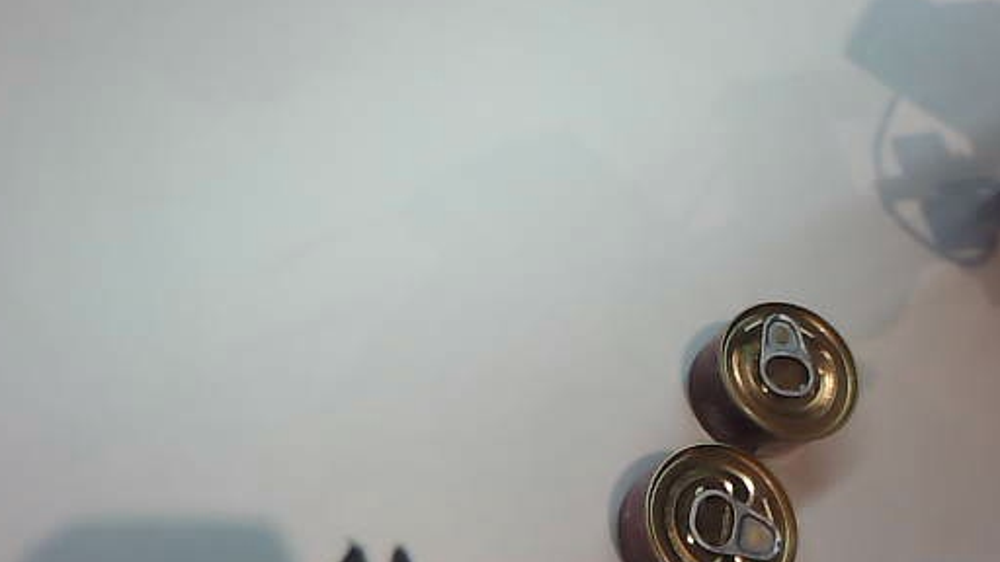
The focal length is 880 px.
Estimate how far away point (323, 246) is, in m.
0.371
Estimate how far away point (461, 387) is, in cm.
35.2
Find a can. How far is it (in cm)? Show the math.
Position in the image: (708, 523)
Edge pixels: (617, 533), (793, 519)
Size in the image = √((793 - 617)² + (533 - 519)²) = 177 px
Physical size ≈ 6.1 cm
Depth = focal length × physical size / size in the image = 880 × 6.1 / 177 = 30.3 cm
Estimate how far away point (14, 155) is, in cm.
37.0
